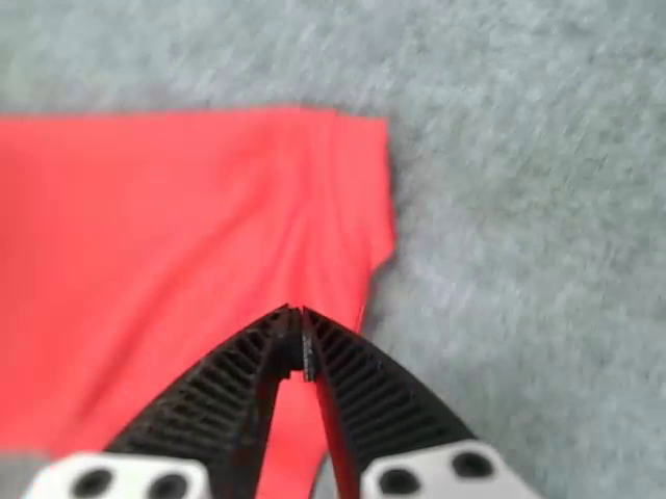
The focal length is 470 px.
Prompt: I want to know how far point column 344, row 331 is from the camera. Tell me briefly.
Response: The distance from the camera to point column 344, row 331 is 0.116 m.

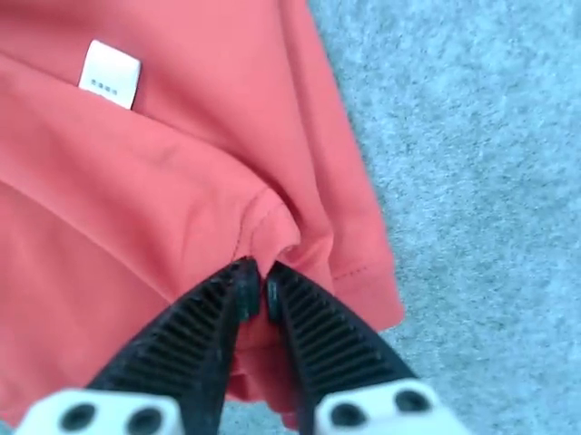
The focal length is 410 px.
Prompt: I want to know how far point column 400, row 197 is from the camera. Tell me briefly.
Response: The distance from the camera to point column 400, row 197 is 0.161 m.

